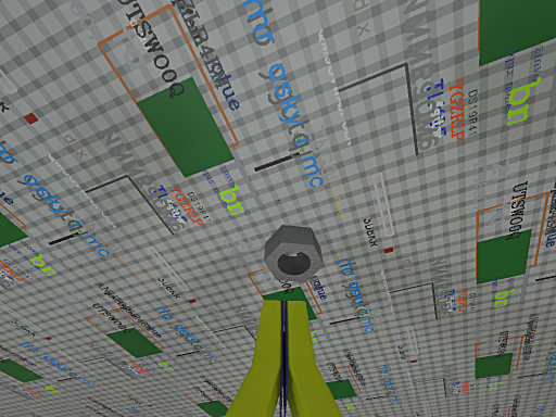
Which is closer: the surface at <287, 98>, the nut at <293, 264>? surface at <287, 98>
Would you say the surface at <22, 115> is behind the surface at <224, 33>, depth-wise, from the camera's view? Yes
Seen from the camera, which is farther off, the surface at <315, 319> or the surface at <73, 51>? surface at <315, 319>
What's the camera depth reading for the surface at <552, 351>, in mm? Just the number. 245
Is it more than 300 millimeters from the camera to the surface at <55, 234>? No
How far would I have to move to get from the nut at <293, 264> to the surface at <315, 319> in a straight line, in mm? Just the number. 75
